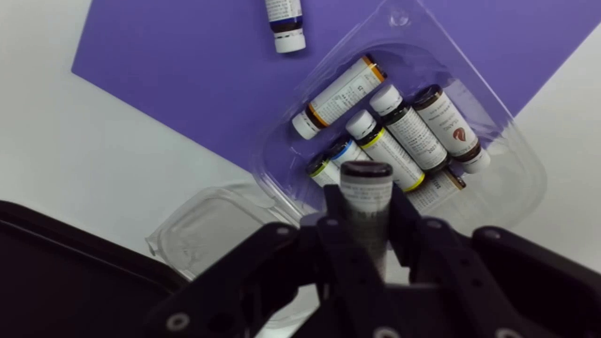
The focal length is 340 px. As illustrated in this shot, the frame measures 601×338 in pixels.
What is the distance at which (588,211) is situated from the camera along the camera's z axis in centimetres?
31.4

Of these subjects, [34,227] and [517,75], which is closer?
[517,75]

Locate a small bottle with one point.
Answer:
[366,180]

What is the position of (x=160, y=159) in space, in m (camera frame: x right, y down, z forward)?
(-0.130, -0.010, 0.314)

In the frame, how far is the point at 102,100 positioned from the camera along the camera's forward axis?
0.293 m

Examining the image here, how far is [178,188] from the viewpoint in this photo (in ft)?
1.068

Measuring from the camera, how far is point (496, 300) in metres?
0.081

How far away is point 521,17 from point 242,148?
23.6cm

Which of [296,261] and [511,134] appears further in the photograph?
[511,134]

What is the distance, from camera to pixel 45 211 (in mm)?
345

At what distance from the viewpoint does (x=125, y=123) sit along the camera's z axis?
0.301 metres

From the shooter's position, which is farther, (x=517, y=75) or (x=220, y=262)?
(x=517, y=75)

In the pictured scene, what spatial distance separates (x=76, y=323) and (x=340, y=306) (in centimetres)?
33.8

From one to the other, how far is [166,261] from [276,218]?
0.430 ft

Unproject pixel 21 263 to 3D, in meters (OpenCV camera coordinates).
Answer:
(-0.266, 0.088, 0.326)

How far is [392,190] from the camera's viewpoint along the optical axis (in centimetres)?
16.1

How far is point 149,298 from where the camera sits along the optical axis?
354mm

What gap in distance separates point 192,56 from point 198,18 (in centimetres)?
2.8
